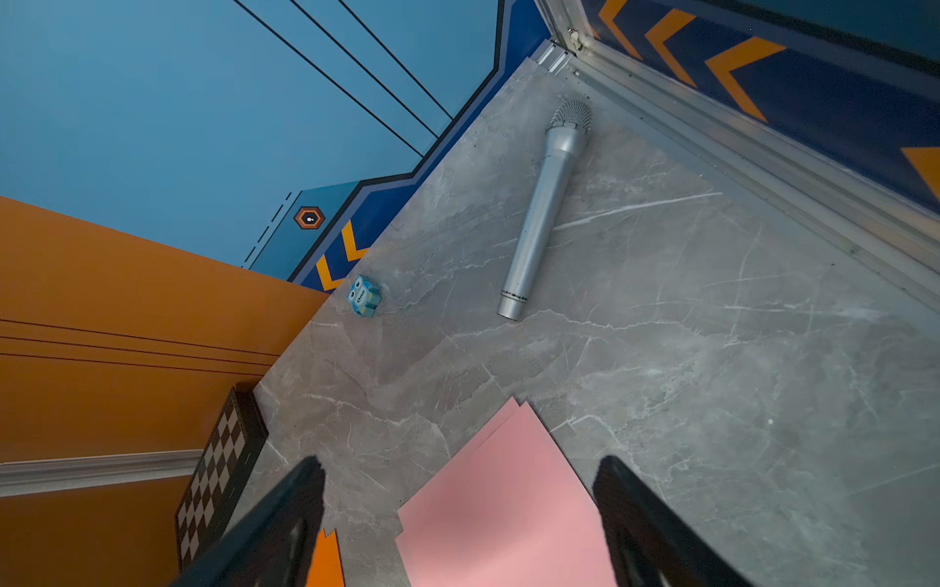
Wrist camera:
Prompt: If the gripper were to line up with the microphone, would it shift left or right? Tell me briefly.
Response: Right for the microphone.

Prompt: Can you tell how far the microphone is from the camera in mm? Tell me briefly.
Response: About 365 millimetres.

